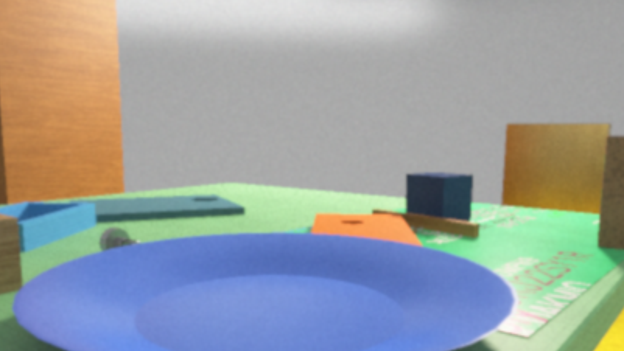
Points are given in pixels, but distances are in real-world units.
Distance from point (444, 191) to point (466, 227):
7.0cm
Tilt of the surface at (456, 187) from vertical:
0 degrees
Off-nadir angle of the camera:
85 degrees
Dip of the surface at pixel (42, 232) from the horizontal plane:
90 degrees
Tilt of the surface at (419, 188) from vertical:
0 degrees
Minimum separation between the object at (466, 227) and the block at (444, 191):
2.7cm
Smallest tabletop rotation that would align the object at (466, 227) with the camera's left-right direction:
48 degrees
